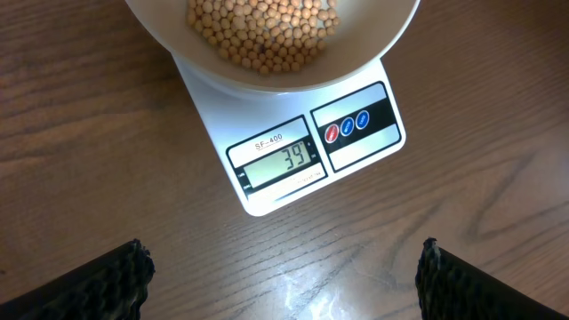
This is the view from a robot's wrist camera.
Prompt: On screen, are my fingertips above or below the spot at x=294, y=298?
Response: In the 2D image, the fingertips are above the spot at x=294, y=298.

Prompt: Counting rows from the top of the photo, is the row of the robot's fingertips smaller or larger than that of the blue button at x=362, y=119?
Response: The row number is larger for the robot's fingertips.

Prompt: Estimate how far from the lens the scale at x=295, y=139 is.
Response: Close to 23.2 cm.

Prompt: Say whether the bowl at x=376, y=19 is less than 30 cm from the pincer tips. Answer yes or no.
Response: Yes

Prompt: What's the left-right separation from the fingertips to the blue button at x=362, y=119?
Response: That's 6.3 cm to the right.

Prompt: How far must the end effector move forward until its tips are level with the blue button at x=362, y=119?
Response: Approximately 16.0 cm.

